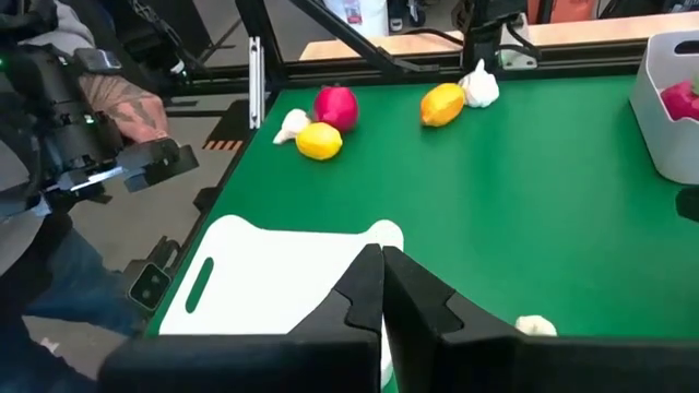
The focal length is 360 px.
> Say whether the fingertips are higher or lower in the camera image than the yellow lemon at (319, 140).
lower
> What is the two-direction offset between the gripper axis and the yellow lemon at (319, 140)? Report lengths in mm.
left 55mm, then down 42mm
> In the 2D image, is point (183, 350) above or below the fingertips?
below
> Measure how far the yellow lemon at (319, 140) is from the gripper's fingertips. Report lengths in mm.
about 397mm
